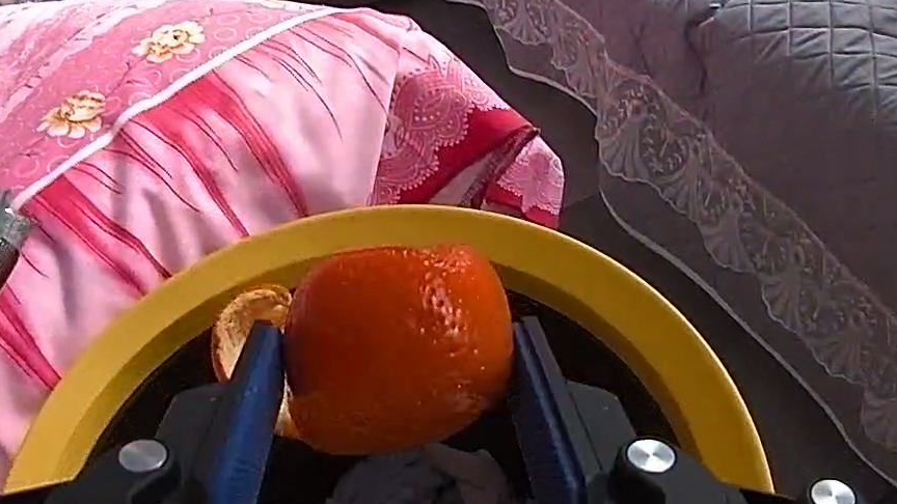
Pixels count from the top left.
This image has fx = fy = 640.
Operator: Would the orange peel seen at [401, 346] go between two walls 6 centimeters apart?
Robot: yes
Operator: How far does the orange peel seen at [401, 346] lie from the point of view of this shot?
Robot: About 105 millimeters.
